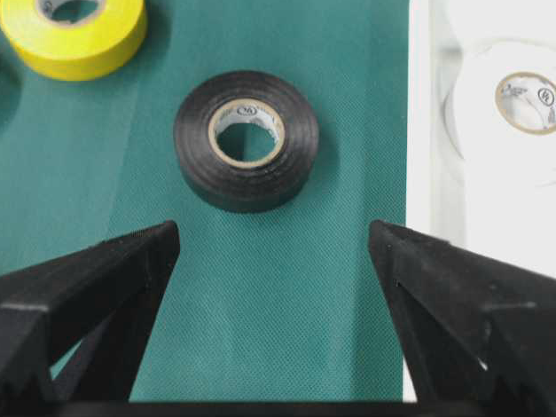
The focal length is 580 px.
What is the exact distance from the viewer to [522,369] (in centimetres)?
7.7

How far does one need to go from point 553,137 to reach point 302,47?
5.43 inches

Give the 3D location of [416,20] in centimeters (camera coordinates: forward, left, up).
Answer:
(28.1, -6.7, 9.1)

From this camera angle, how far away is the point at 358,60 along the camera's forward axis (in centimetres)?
31.8

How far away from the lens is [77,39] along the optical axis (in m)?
0.289

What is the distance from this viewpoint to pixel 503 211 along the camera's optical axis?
0.291 m

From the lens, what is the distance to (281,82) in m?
0.288

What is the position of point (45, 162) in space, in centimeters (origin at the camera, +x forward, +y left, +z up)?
(28.3, 11.4, 2.2)

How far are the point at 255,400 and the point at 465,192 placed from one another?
0.478 ft

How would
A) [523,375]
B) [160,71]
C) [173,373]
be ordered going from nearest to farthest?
[523,375] → [173,373] → [160,71]

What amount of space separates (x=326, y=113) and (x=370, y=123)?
0.93 inches

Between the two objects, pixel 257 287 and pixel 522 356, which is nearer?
pixel 522 356

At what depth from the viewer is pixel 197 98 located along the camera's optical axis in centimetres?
28.1

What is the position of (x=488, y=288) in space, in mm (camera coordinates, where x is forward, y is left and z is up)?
(96, -35, -13)

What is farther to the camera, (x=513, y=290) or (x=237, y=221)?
(x=237, y=221)

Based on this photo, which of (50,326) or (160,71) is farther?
(160,71)

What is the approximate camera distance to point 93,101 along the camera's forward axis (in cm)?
29.7

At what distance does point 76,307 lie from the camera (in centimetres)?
9.6

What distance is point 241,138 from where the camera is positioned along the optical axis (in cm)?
29.6

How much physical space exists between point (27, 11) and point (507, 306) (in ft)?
0.932

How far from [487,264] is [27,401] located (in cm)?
8.2

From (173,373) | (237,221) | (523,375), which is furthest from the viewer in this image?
(237,221)

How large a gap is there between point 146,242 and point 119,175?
0.163 metres
